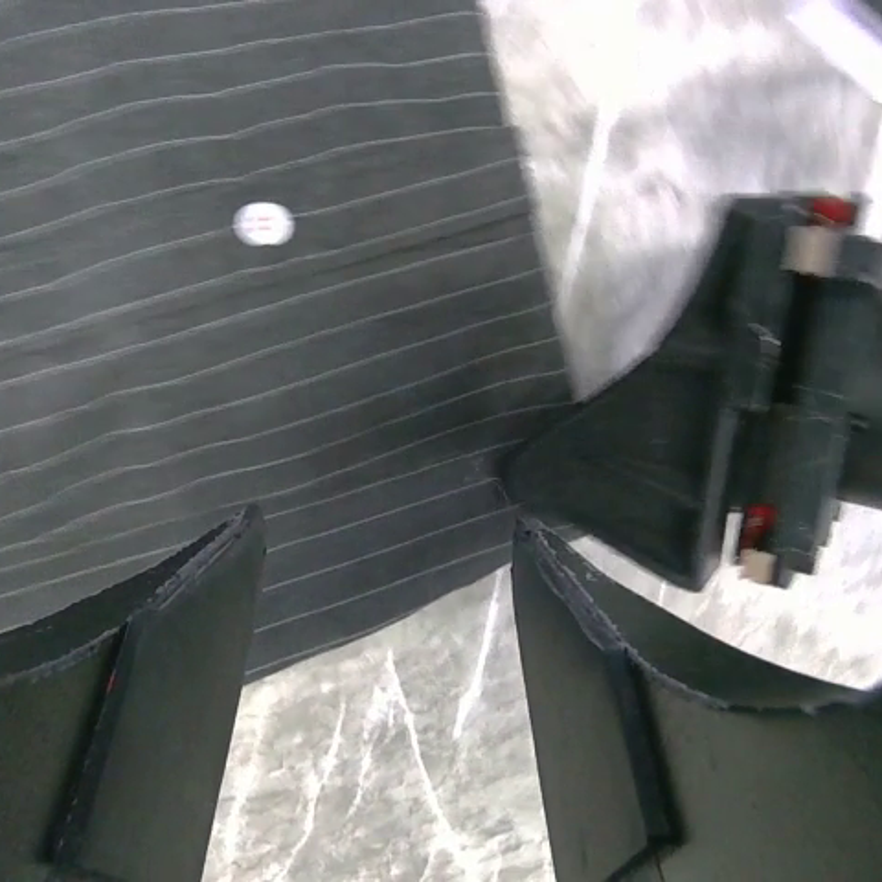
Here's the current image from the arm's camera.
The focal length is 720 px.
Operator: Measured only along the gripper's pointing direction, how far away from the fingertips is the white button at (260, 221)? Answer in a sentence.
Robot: Measured along the approach axis, the fingertips are short of the white button at (260, 221) by 0.120 meters.
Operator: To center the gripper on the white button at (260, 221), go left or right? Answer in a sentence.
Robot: The white button at (260, 221) lies to the gripper's left.
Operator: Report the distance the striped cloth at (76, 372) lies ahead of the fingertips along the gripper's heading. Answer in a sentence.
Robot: Depth-wise, along the approach, the striped cloth lies in front of the fingers by 0.074 meters.
